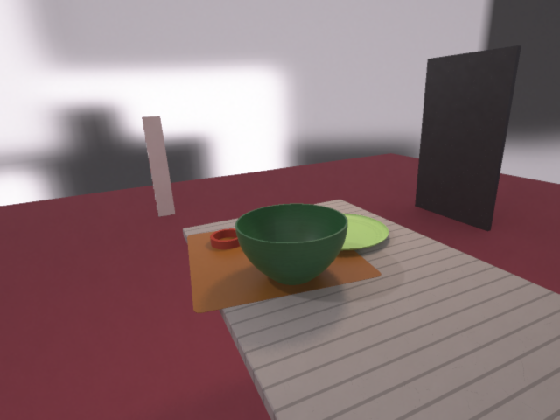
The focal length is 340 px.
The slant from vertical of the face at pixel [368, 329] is 90 degrees.
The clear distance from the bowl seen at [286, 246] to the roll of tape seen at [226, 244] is 5 in.
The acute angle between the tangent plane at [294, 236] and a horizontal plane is 57 degrees.
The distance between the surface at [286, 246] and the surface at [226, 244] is 13 in.
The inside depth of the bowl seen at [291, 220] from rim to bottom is 5 in.
